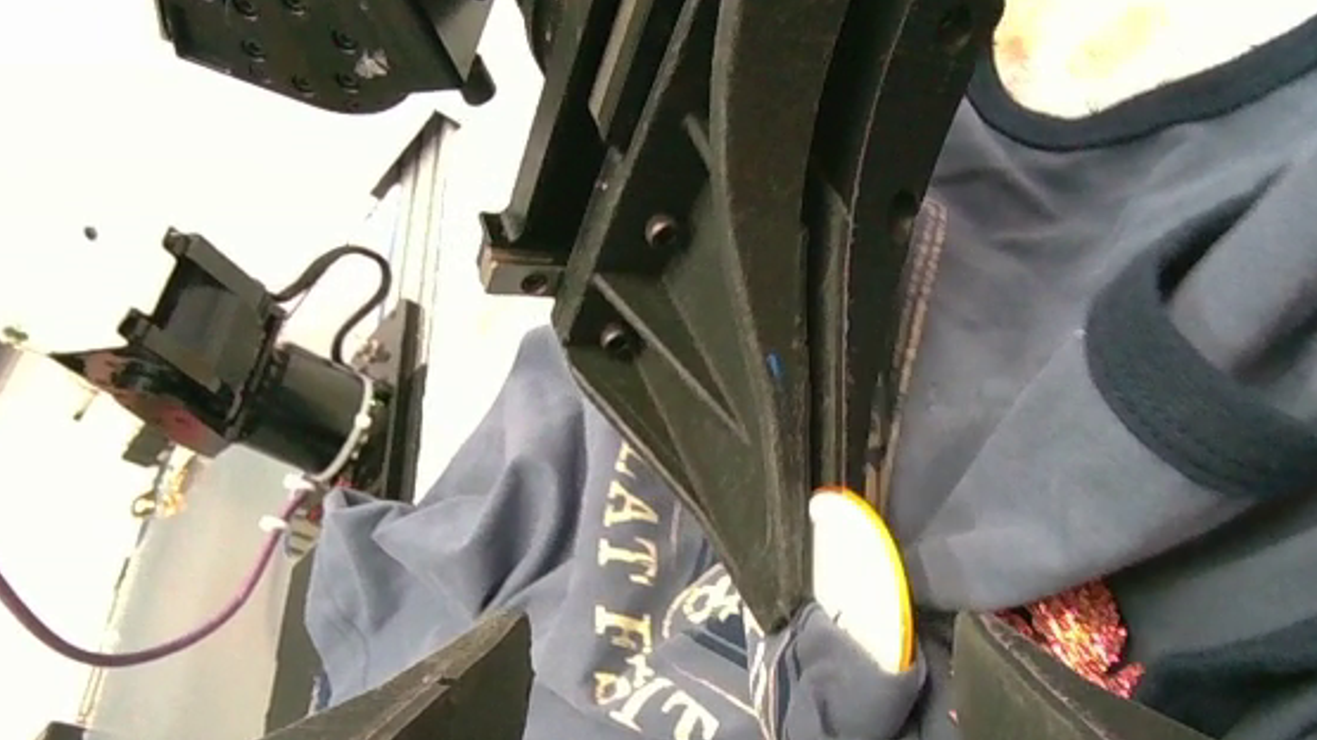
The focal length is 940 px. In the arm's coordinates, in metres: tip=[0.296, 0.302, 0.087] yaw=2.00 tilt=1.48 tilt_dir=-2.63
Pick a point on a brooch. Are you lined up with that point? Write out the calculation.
Brooch: pixel (855, 577)
Spot straight below the gripper: (832, 676)
Gap right in the picture ≈ 0.010 m
Gap up in the picture ≈ 0.014 m
Picture right, in the arm's axes = (cos(yaw), sin(yaw)) = (cos(2.00), sin(2.00)) = (-0.416, 0.909)
Picture up, in the arm's axes = (-sin(yaw), cos(yaw)) = (-0.909, -0.416)
Move = gap right · picture right + gap up · picture up = 0.010 · (-0.416, 0.909) + 0.014 · (-0.909, -0.416) = (-0.017, 0.003) m
Target = tip + move = (0.296, 0.302) + (-0.017, 0.003) = (0.279, 0.305) m
Distance to move = √((-0.017)² + 0.003²) = 0.017 m
Lined up (within 0.02 m)? 0.017 < 0.02, so yes
